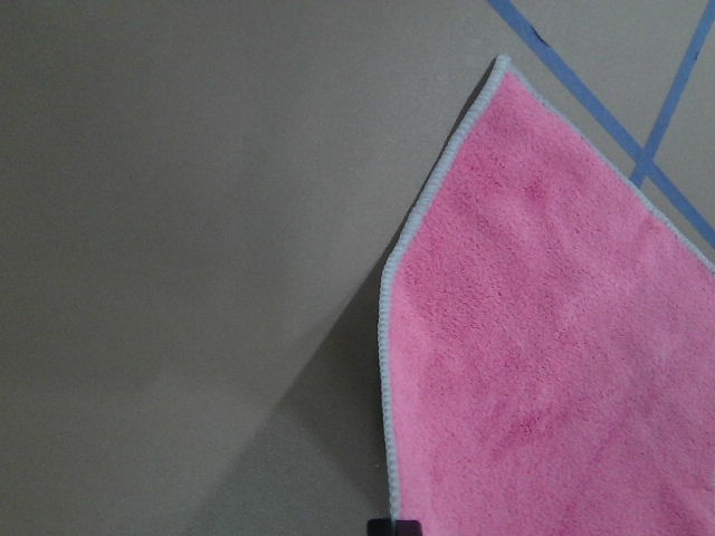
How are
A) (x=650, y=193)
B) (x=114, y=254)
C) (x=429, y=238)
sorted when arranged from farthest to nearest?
(x=650, y=193)
(x=429, y=238)
(x=114, y=254)

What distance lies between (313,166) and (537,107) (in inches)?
4.91

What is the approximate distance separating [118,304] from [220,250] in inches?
1.59

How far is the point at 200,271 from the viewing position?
0.641 feet

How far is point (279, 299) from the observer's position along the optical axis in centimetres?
20.8

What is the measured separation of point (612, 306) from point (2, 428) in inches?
10.94

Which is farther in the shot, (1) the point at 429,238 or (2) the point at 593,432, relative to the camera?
(2) the point at 593,432

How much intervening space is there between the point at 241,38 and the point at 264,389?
13.7 centimetres

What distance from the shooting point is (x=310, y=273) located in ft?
0.70

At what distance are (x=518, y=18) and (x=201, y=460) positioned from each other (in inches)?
9.79

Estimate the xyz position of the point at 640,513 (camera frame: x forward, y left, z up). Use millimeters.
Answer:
(289, -159, -136)

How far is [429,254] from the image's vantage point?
233mm

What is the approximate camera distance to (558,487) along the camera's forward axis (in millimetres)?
261

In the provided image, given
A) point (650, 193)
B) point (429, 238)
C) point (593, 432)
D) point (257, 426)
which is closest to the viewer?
point (257, 426)

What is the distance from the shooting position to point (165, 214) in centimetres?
19.0

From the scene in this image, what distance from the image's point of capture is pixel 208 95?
0.642 ft

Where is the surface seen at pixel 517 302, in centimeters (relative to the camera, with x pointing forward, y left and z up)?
(24.9, -7.7, -1.5)

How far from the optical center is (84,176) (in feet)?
0.59

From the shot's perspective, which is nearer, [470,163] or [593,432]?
[470,163]

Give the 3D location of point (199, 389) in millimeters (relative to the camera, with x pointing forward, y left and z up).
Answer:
(196, 60, -45)

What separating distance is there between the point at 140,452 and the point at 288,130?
0.14 meters

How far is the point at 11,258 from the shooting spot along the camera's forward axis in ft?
0.56

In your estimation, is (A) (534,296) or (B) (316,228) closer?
(B) (316,228)
